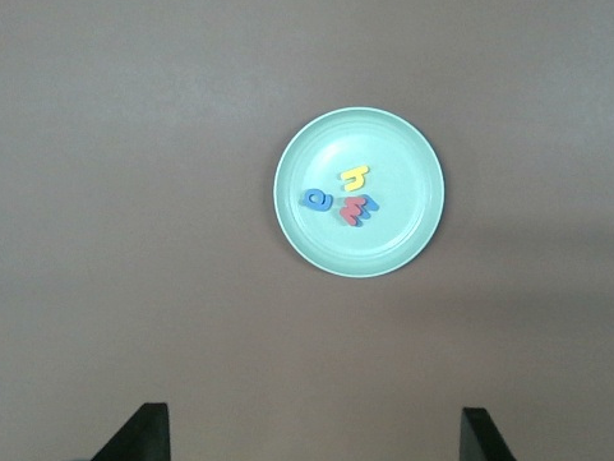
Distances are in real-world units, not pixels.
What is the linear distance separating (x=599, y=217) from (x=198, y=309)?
516 mm

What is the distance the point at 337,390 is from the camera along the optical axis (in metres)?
0.647

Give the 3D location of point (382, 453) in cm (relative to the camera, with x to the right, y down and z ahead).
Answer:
(10.2, 30.3, 65.5)

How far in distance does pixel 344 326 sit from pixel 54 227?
38.7 centimetres

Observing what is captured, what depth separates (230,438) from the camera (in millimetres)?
672

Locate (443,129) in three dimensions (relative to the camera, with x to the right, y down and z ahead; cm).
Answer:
(16.3, -12.0, 58.2)

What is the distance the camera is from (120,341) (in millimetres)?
665

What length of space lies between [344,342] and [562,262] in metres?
0.294

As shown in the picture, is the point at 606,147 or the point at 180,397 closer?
the point at 606,147

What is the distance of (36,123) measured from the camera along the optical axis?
2.067ft

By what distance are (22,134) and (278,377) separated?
43.9cm

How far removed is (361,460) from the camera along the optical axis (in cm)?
65.9

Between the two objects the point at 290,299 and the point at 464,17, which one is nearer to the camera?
the point at 464,17

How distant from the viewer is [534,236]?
1.935ft

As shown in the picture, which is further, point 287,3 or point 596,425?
point 596,425

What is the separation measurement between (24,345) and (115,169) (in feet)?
0.889

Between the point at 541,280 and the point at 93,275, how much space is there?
22.43 inches

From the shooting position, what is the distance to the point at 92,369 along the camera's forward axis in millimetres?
676

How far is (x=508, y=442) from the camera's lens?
0.635 meters

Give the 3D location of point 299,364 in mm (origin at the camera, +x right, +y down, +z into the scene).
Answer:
(-9, 176, 646)

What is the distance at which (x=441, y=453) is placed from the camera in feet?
2.121
